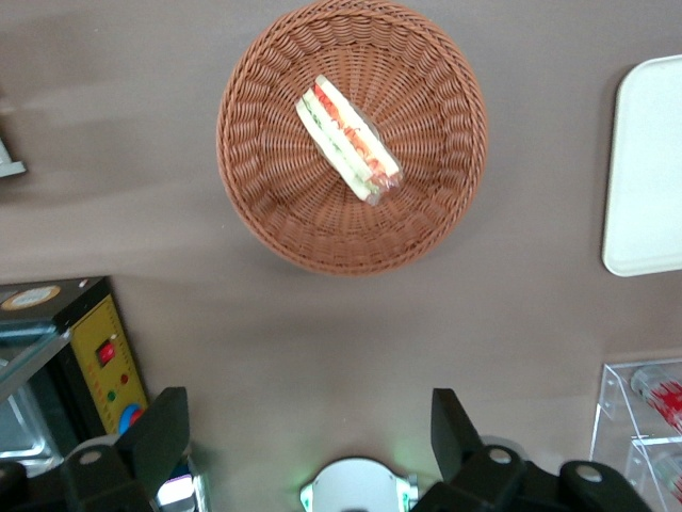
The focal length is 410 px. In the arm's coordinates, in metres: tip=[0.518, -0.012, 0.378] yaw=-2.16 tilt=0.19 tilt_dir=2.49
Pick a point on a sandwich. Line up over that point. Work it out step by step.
Sandwich: pixel (352, 146)
Spot straight below the gripper: (335, 201)
Error right in the image ~ 0.019 m
Error up in the image ~ 0.072 m
Image right, in the arm's axes = (cos(yaw), sin(yaw)) = (cos(-2.16), sin(-2.16)) = (-0.556, -0.831)
Image up, in the arm's axes = (-sin(yaw), cos(yaw)) = (0.831, -0.556)
Move = error right * image right + error up * image up = 0.019 * (-0.556, -0.831) + 0.072 * (0.831, -0.556) = (0.049, -0.056) m
New position = tip + move = (0.518, -0.012) + (0.049, -0.056) = (0.567, -0.068) m
Length of the move = sqrt(0.049**2 + (-0.056)**2) = 0.074 m
Already lined up (within 0.02 m)? 0.074 >= 0.02, so no
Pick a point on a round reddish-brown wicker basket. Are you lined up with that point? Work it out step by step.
Round reddish-brown wicker basket: pixel (389, 59)
Spot straight below the gripper: (335, 201)
Error right in the image ~ 0.062 m
Error up in the image ~ 0.158 m
Image right, in the arm's axes = (cos(yaw), sin(yaw)) = (cos(-2.16), sin(-2.16)) = (-0.556, -0.831)
Image up, in the arm's axes = (-sin(yaw), cos(yaw)) = (0.831, -0.556)
Move = error right * image right + error up * image up = 0.062 * (-0.556, -0.831) + 0.158 * (0.831, -0.556) = (0.097, -0.139) m
New position = tip + move = (0.518, -0.012) + (0.097, -0.139) = (0.615, -0.151) m
Length of the move = sqrt(0.097**2 + (-0.139)**2) = 0.169 m
Lined up (within 0.02 m)? 0.169 >= 0.02, so no
